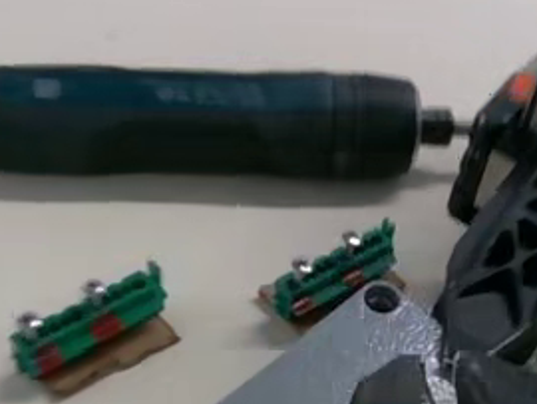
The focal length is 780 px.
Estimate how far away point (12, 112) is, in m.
0.264
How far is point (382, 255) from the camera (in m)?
0.260
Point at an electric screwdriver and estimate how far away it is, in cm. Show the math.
Pixel: (52, 120)
Edge pixels: (200, 172), (201, 73)
Span in the image = √((201 - 200)² + (172 - 73)²) = 99 px
Physical span ≈ 3.6 cm
Depth = focal length × physical span / span in the image = 780 × 3.6 / 99 = 28.4 cm
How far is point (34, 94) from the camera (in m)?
0.266
